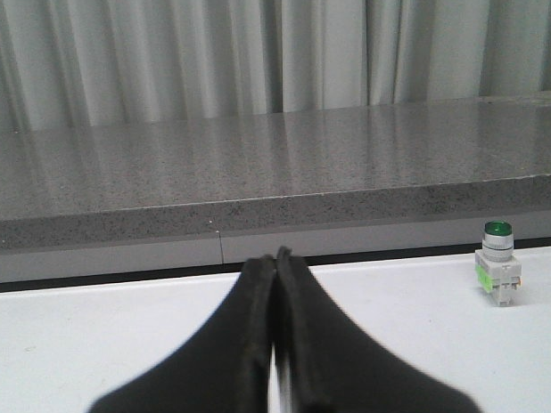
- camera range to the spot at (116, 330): 458mm
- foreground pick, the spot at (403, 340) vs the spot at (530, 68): The spot at (403, 340)
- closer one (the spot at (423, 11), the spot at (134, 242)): The spot at (134, 242)
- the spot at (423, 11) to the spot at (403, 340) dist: 910mm
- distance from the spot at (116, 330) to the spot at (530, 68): 1156mm
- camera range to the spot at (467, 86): 1122mm
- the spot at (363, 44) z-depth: 1042mm
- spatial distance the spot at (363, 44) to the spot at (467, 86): 305mm
